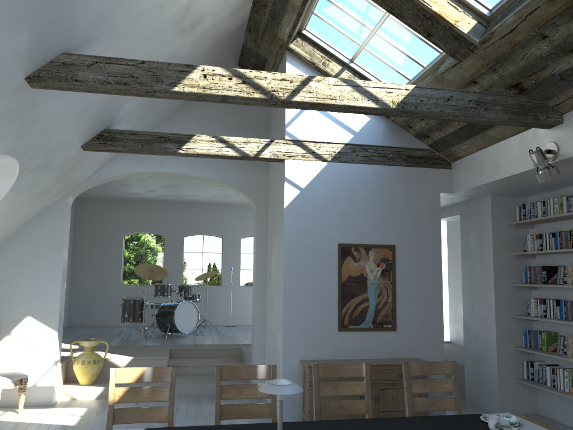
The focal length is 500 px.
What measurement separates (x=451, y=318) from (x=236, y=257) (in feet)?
17.2

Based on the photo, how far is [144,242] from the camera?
11897mm

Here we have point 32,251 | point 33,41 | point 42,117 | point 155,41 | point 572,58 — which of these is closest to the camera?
point 33,41

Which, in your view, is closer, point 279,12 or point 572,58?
point 572,58

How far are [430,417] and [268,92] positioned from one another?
2.70 m

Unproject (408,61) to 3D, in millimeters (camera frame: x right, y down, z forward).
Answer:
(1374, -1727, 5601)

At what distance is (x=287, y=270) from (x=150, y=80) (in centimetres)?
284

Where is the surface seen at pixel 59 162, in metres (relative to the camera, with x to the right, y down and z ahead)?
(-2.53, -0.59, 5.54)

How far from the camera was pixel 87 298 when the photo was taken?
1141 centimetres

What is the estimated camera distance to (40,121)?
4.41 metres

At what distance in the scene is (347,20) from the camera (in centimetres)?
554

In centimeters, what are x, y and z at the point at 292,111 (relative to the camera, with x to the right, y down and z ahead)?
(8, -127, 612)

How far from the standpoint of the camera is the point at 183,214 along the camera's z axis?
475 inches

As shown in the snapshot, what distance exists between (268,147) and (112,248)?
7.02m

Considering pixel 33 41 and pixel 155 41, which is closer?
pixel 33 41

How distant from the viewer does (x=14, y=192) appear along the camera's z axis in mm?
5342

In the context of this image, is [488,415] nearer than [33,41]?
Yes

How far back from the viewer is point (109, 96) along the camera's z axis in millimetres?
5029

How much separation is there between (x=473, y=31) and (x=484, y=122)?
0.80 meters

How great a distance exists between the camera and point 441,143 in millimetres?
6185

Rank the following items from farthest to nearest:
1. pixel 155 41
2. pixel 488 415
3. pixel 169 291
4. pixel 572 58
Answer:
pixel 169 291
pixel 155 41
pixel 572 58
pixel 488 415

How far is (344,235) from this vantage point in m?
6.06

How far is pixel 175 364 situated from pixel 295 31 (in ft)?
16.8
